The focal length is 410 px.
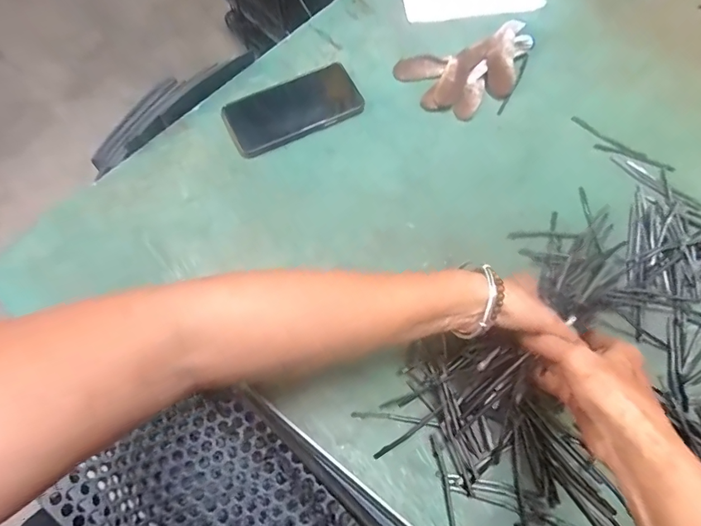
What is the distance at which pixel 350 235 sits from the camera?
465mm

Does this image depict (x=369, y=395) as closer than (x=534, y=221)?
Yes

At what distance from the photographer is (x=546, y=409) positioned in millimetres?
414

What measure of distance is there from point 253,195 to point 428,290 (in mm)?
257

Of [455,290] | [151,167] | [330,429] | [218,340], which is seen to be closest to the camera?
[218,340]

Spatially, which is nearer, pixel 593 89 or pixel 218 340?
pixel 218 340

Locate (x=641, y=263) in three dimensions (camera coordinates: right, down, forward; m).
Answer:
(0.323, 0.000, 0.455)

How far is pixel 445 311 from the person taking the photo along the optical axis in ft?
1.013

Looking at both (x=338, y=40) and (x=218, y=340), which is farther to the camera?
(x=338, y=40)

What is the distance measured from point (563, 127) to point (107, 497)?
1.969 feet

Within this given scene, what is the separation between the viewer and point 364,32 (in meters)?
0.564

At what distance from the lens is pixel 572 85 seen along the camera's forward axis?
1.736 ft

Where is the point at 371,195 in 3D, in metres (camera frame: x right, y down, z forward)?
(0.024, -0.078, 0.473)

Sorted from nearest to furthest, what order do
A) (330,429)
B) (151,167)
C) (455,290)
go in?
1. (455,290)
2. (330,429)
3. (151,167)

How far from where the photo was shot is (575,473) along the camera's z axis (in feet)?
1.285

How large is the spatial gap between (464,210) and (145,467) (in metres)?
0.395

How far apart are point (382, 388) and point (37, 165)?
135.3 centimetres

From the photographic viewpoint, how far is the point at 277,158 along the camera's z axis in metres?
0.484

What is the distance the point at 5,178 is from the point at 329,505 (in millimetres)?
1418

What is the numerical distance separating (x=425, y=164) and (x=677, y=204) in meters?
0.299

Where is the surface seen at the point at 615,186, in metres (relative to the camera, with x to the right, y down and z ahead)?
(0.317, -0.091, 0.491)

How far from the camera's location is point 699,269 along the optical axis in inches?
18.00

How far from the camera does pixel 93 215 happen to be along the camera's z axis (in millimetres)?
458
